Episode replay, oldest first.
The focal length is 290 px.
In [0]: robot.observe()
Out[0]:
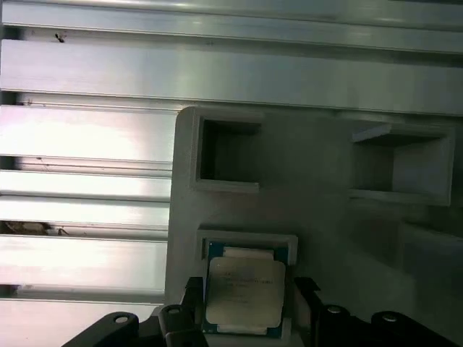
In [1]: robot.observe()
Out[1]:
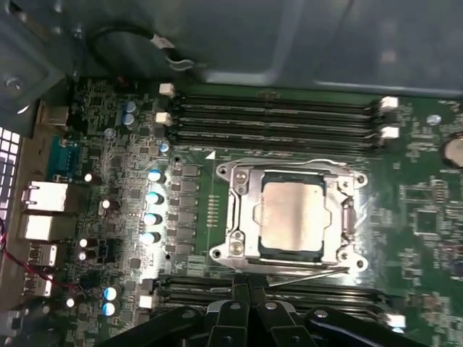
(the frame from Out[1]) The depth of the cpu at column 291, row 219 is 0.187 m.
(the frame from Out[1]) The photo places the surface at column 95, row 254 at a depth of 0.188 m.
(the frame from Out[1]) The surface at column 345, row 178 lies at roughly 0.193 m from the camera.
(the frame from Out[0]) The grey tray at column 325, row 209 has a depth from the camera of 0.174 m.
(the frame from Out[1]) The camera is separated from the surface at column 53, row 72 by 0.154 m.
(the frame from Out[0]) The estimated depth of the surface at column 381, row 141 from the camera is 0.160 m.
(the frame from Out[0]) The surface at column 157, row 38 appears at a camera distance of 0.177 m.
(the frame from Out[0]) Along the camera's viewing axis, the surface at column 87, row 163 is 0.177 m out.
